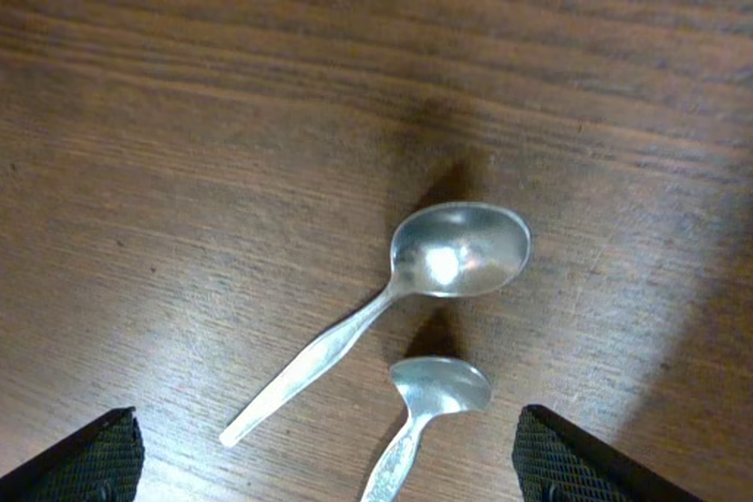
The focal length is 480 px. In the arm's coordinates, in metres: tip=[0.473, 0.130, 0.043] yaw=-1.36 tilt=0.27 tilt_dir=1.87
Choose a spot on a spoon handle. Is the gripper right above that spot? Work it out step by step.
Spoon handle: pixel (324, 351)
Spot straight below the gripper: (375, 304)
Offset right in the picture ≈ -0.016 m
Offset up in the picture ≈ -0.021 m
Picture right, in the arm's axes = (cos(yaw), sin(yaw)) = (cos(-1.36), sin(-1.36)) = (0.209, -0.978)
Picture up, in the arm's axes = (-sin(yaw), cos(yaw)) = (0.978, 0.209)
Move = offset right * picture right + offset up * picture up = -0.016 * (0.209, -0.978) + (-0.021) * (0.978, 0.209) = (-0.024, 0.011) m
Goal = tip + move = (0.473, 0.130) + (-0.024, 0.011) = (0.449, 0.141) m
Distance to move = sqrt((-0.024)^2 + 0.011^2) = 0.026 m
Lined up (within 0.02 m)? 0.026 >= 0.02, so no
